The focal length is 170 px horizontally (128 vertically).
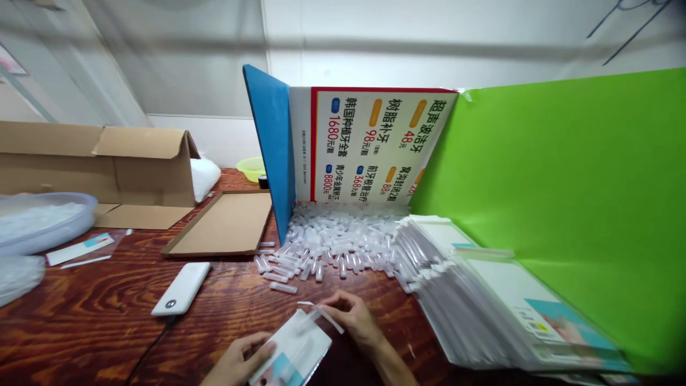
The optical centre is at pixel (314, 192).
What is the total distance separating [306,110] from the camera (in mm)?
523

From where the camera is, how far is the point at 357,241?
1.933 feet

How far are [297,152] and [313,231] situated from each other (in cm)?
39.5

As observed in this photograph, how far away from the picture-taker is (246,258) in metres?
0.540

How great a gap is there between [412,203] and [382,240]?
286mm

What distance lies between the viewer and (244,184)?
1019mm

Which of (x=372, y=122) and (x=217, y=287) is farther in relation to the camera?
(x=372, y=122)

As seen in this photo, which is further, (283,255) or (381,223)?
(381,223)

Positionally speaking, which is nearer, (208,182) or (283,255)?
(283,255)

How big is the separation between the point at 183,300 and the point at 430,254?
0.619 m

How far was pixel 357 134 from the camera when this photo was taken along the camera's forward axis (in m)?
0.575

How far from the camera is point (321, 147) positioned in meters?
0.619

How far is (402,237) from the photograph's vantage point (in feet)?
1.798

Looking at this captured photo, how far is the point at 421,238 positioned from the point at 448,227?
3.45 inches

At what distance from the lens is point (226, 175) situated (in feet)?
3.649

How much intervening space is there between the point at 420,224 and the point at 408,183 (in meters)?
0.306

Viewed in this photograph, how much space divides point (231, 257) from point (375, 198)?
25.42 inches

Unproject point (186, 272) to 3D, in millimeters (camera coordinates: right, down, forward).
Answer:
(-357, 298, 471)

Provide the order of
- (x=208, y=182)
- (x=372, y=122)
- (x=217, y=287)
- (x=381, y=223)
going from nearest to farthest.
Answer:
1. (x=217, y=287)
2. (x=372, y=122)
3. (x=381, y=223)
4. (x=208, y=182)

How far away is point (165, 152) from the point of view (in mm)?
660

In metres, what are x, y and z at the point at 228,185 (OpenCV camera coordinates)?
(-0.507, -0.048, 0.996)

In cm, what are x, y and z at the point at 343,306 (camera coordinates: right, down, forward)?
(6.2, 32.4, 35.8)

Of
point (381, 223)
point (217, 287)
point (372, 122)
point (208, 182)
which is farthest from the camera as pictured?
point (208, 182)
